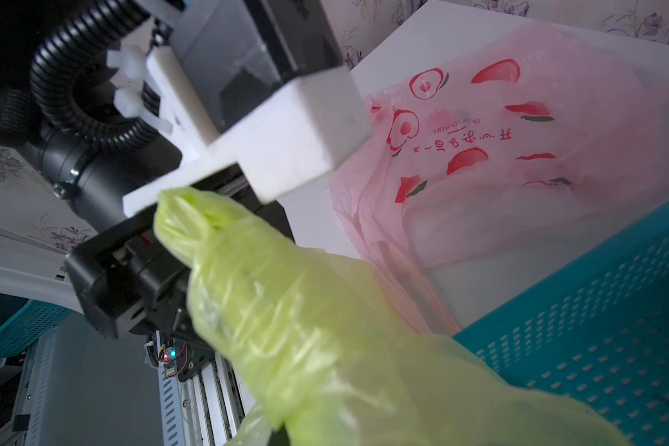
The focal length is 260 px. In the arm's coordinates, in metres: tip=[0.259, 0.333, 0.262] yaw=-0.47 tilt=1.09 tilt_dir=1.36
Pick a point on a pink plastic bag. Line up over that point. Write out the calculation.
Pink plastic bag: pixel (518, 140)
Spot straight below the gripper: (304, 383)
Offset right in the picture ≈ 0.200 m
Offset up in the picture ≈ 0.283 m
Picture right, in the arm's axes = (cos(yaw), sin(yaw)) = (cos(-0.47), sin(-0.47)) = (0.892, -0.453)
Picture up, in the arm's axes = (-sin(yaw), cos(yaw)) = (0.453, 0.892)
Move = offset right × picture right + offset up × picture up = 0.200 × (0.892, -0.453) + 0.283 × (0.453, 0.892) = (0.307, 0.162) m
Goal = tip + move = (0.259, 0.333) + (0.307, 0.162) = (0.566, 0.495) m
Length of the move = √(0.307² + 0.162²) = 0.347 m
Lined up already (within 0.02 m)? 0.347 ≥ 0.02, so no
